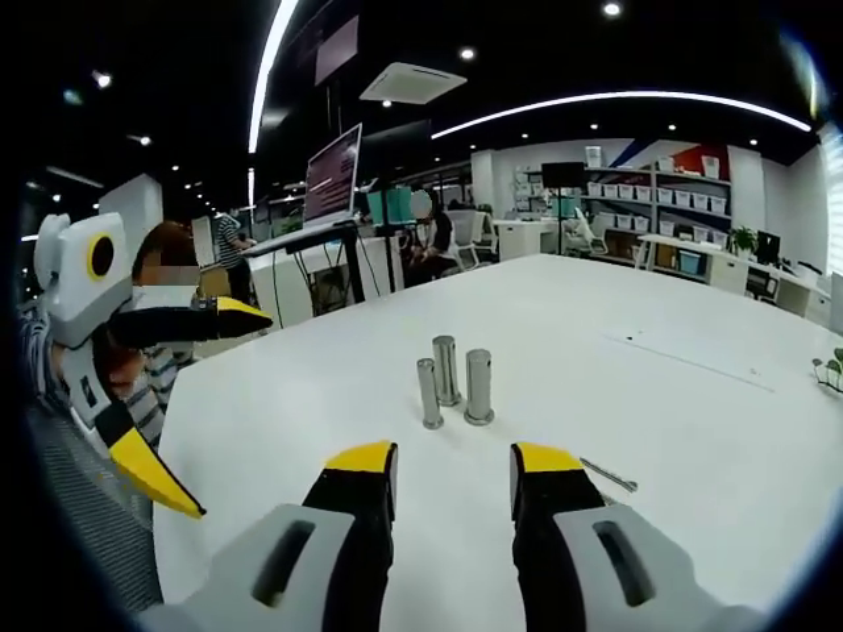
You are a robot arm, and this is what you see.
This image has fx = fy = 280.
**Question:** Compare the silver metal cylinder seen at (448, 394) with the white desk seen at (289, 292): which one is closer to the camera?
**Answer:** the silver metal cylinder

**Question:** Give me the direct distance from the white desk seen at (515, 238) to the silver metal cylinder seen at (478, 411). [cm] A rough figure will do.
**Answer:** about 326 centimetres

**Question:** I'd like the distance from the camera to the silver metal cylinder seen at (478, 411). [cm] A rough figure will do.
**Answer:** about 22 centimetres

